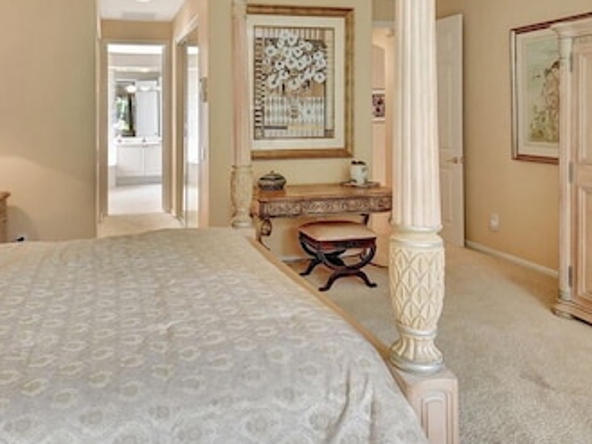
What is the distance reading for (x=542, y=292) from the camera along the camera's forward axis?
427 cm

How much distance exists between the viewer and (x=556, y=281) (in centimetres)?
451

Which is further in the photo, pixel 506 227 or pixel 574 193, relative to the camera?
pixel 506 227

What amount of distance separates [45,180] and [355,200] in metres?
2.43

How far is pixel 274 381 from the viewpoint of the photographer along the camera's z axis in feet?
4.31

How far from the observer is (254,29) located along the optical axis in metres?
4.53

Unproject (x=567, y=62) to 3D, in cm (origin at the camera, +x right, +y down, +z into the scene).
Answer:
(167, -101, 348)

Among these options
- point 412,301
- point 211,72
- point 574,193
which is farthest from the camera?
point 211,72

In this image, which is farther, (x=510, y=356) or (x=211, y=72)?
(x=211, y=72)

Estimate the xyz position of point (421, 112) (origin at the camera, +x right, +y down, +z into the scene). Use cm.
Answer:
(33, -30, 149)

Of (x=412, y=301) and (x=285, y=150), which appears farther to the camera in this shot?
(x=285, y=150)

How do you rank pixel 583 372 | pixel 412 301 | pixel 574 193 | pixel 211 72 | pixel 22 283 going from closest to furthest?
pixel 412 301 < pixel 22 283 < pixel 583 372 < pixel 574 193 < pixel 211 72

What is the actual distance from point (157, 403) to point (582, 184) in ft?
10.3

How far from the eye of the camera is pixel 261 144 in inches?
186

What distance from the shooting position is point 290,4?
15.1ft

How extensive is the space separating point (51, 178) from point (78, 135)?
1.30 ft

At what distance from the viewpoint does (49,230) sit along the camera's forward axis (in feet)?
13.6

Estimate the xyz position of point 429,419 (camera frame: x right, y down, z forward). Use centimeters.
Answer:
(33, 50, 153)

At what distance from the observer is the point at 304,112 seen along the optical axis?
15.7 feet

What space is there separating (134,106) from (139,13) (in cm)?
430

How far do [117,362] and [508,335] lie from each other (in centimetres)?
268

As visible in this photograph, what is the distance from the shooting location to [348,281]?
14.6 feet

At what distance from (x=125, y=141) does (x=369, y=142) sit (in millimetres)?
6642
